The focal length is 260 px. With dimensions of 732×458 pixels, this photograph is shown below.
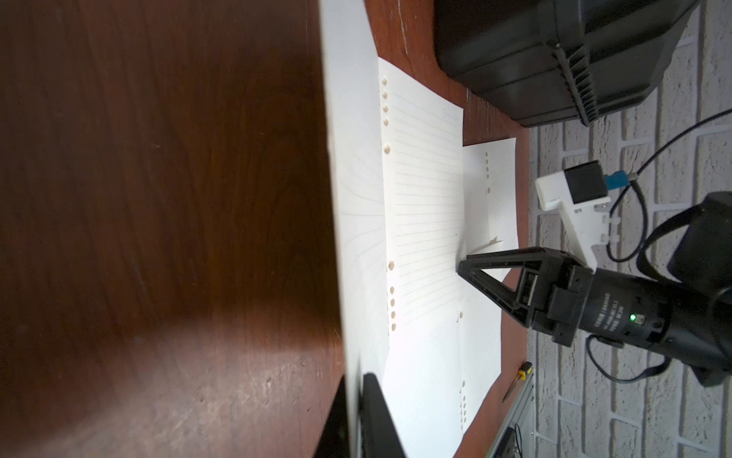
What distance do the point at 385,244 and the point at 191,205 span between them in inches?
4.87

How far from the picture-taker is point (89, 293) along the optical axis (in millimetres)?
90

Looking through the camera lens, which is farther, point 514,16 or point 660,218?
point 660,218

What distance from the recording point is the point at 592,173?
0.746ft

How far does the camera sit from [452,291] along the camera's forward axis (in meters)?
0.287

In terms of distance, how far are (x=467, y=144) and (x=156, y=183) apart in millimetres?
309

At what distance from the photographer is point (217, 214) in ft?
0.389

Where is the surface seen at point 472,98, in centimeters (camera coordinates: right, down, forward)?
(13.8, -15.6, 31.8)

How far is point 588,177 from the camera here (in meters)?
0.228

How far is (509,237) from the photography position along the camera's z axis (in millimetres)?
452

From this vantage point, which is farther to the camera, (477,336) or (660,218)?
(660,218)

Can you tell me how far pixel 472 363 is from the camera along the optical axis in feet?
1.112

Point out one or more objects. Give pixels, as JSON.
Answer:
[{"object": "sheet", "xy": [357, 199]}]

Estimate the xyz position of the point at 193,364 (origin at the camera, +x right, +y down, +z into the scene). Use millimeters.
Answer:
(-75, 55, 113)

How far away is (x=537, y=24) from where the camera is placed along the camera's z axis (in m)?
0.198

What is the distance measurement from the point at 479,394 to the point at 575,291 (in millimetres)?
221

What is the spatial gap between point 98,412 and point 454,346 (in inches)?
11.56

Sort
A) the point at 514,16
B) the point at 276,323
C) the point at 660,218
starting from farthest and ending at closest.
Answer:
the point at 660,218, the point at 514,16, the point at 276,323
